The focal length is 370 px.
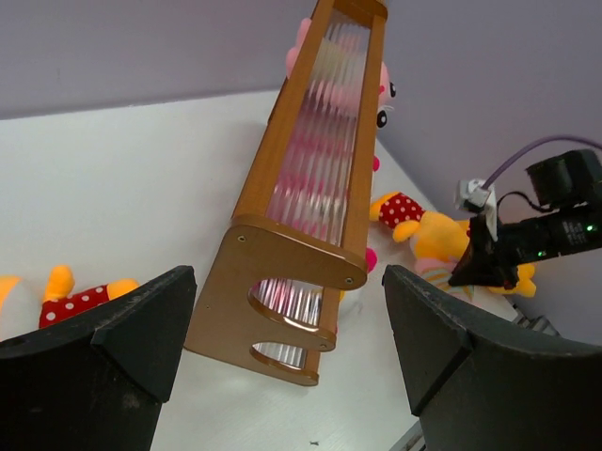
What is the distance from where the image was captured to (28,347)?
2.72 inches

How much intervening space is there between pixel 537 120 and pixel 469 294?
36.6 cm

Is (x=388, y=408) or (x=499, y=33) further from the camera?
(x=499, y=33)

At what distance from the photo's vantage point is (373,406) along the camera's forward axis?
53.4cm

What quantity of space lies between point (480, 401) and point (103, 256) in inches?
20.58

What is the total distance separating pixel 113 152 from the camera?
58.7 cm

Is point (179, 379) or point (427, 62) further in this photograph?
point (427, 62)

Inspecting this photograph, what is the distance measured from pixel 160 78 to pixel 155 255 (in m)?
0.336

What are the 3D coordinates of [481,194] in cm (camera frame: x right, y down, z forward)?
(21.9, -4.5, 45.2)

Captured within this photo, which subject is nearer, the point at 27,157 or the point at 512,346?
the point at 512,346

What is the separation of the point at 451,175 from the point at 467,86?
19.2 cm

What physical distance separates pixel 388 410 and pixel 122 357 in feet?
1.748

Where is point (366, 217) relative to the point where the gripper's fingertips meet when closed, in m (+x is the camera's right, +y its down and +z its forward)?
(0.060, -0.028, 0.166)

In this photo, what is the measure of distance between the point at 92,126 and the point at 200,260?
0.293m

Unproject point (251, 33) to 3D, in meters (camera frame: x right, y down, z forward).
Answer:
(-0.098, -0.371, 0.687)

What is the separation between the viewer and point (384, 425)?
0.525m

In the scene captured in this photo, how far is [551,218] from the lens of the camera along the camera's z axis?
44.8cm

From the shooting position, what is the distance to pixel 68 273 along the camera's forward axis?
0.410m

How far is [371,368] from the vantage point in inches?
22.23

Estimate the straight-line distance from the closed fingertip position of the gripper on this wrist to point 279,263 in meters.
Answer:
0.126

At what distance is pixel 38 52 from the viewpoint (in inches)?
19.95

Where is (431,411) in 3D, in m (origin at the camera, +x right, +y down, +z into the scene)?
(0.035, 0.049, 0.100)

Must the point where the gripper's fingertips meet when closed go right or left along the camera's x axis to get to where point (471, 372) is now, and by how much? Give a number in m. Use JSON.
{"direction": "right", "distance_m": 0.041}

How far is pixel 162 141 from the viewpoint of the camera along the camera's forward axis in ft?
2.098

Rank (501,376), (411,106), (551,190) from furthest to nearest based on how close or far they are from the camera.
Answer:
(411,106) > (551,190) > (501,376)

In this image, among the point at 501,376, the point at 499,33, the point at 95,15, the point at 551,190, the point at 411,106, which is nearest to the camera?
the point at 501,376

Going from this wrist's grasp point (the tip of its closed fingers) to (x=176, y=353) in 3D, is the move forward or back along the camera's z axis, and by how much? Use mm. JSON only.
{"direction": "back", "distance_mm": 20}
